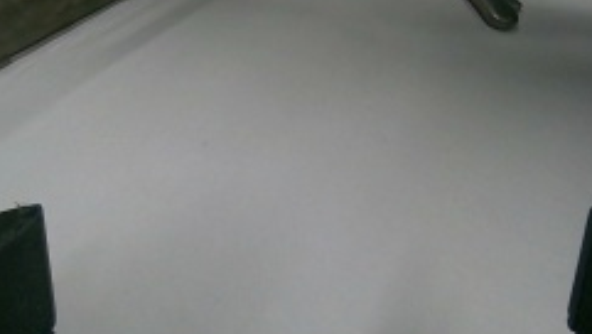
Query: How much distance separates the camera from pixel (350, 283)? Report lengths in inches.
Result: 6.3 inches
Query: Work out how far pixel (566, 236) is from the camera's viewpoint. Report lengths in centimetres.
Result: 18.8 centimetres
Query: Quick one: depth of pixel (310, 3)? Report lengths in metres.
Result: 0.279 metres
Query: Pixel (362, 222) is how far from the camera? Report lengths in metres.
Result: 0.178 metres
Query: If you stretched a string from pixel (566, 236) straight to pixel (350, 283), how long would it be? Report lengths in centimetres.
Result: 8.2 centimetres
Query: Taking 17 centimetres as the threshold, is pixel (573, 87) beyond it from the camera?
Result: Yes
